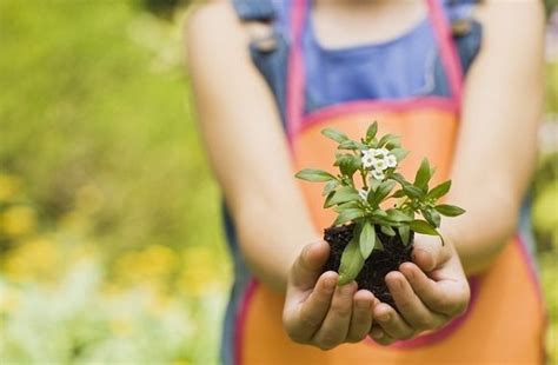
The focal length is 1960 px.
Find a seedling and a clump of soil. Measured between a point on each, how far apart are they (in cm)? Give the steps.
Seedling: at (376, 201), depth ≈ 111.6 cm
Clump of soil: at (372, 261), depth ≈ 113.8 cm
Difference across the image ≈ 3.5 cm
Depth difference = 113.8 - 111.6 = 2.2 cm
Total distance = √(difference across the image² + depth difference²) = √(3.5² + 2.2²) = 4.1 cm
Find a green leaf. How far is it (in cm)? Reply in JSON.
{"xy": [350, 263], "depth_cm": 111.1}
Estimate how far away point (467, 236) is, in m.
1.31
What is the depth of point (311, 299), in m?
1.15
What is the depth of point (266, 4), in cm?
146.7
